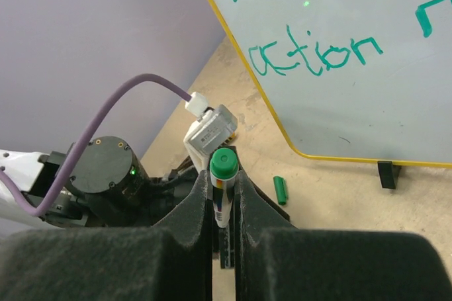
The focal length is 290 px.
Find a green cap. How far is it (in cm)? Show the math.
Position in the image: (279, 190)
Endpoints: (278, 176), (284, 205)
Span in the image = √((284 − 278)² + (205 − 176)²) = 30 px
Real span ≈ 4.2 cm
Depth = focal length × real span / span in the image = 290 × 4.2 / 30 = 40.6 cm
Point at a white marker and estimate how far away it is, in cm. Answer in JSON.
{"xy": [223, 188], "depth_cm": 12.6}
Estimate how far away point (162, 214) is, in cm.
29.6
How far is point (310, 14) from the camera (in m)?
0.235
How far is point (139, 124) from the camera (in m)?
0.759
